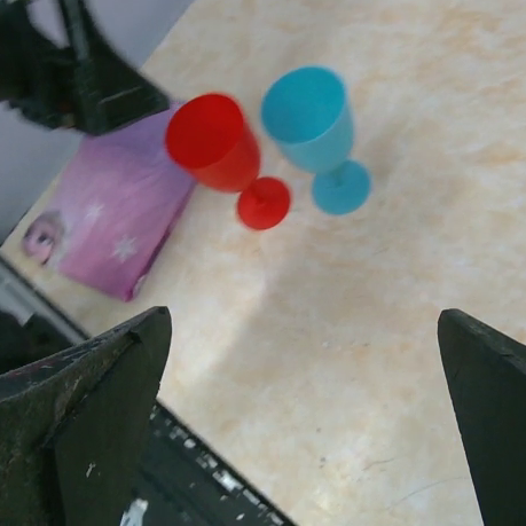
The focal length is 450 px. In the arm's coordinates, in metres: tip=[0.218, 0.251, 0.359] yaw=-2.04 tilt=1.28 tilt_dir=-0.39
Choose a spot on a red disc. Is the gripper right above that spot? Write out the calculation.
Red disc: at (264, 204)
Going straight down, the gripper lands at: (394, 400)
Gap right in the image ≈ -0.145 m
Gap up in the image ≈ 0.236 m
Image right, in the arm's axes = (cos(yaw), sin(yaw)) = (cos(-2.04), sin(-2.04)) = (-0.452, -0.892)
Image up, in the arm's axes = (-sin(yaw), cos(yaw)) = (0.892, -0.452)
Move = gap right · image right + gap up · image up = -0.145 · (-0.452, -0.892) + 0.236 · (0.892, -0.452) = (0.276, 0.023) m
New position = tip + move = (0.218, 0.251) + (0.276, 0.023) = (0.494, 0.274) m
Length of the move = √(0.276² + 0.023²) = 0.277 m
Lined up (within 0.02 m)? 0.277 ≥ 0.02, so no
